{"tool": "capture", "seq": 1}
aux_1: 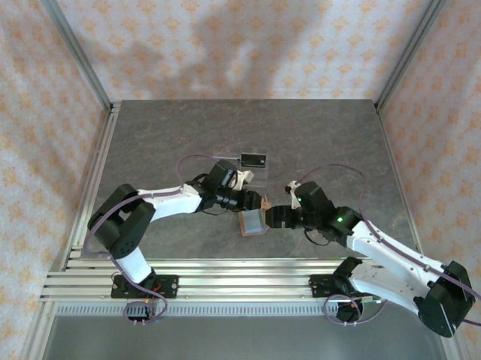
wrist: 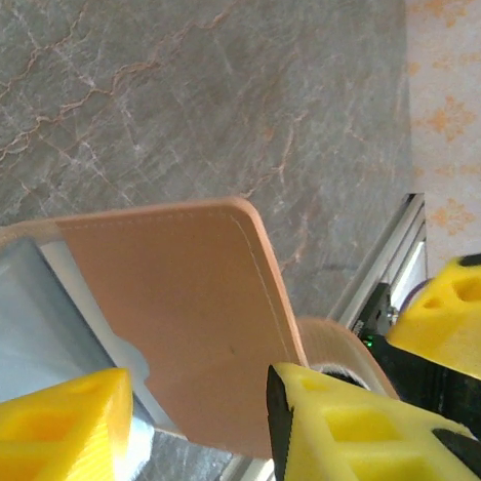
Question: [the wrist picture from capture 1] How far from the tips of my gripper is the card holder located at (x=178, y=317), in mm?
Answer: about 22 mm

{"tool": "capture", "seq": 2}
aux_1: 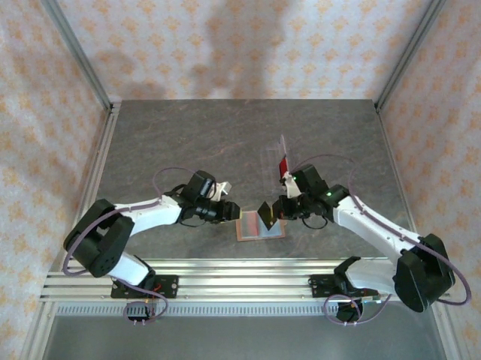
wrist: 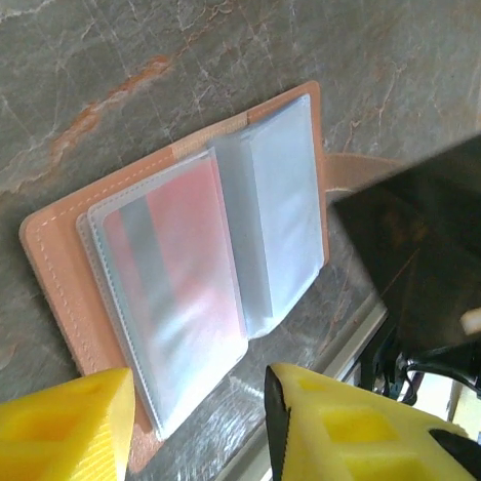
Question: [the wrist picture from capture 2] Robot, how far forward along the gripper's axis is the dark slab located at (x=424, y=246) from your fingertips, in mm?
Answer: about 72 mm

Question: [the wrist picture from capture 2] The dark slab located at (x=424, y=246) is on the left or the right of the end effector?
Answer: right

